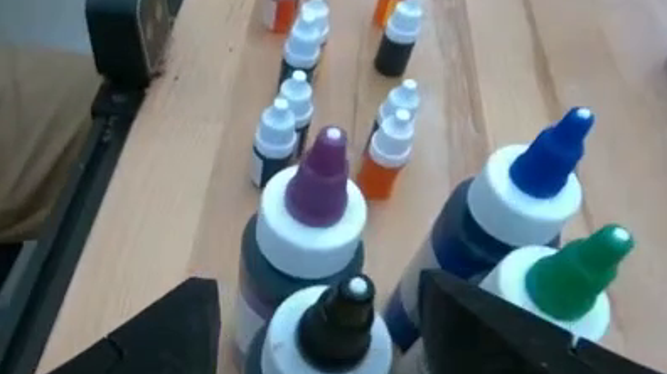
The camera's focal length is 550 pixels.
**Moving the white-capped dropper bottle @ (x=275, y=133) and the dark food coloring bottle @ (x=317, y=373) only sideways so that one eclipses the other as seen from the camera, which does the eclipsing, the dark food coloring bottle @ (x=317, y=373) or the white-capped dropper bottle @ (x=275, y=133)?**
The dark food coloring bottle

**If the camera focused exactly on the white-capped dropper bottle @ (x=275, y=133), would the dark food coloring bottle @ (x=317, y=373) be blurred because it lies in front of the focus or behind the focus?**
In front of the focus

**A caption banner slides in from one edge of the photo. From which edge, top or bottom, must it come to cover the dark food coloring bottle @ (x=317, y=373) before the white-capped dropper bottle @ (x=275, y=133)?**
Bottom

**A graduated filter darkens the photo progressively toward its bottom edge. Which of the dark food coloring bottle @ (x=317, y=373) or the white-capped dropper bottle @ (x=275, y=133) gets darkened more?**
The dark food coloring bottle

